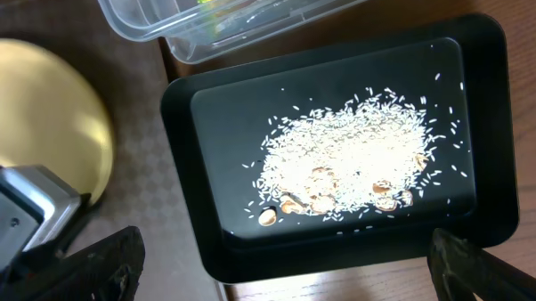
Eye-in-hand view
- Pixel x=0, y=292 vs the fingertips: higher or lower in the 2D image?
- lower
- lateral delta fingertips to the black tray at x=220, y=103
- 5.9 cm to the left
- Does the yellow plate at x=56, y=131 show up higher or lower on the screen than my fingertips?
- higher
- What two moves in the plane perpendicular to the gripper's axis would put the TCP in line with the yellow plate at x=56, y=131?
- 22.5 cm to the left / 3.2 cm down
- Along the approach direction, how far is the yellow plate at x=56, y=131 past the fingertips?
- 19.1 cm
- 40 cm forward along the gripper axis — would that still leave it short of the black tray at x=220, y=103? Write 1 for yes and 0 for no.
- 0
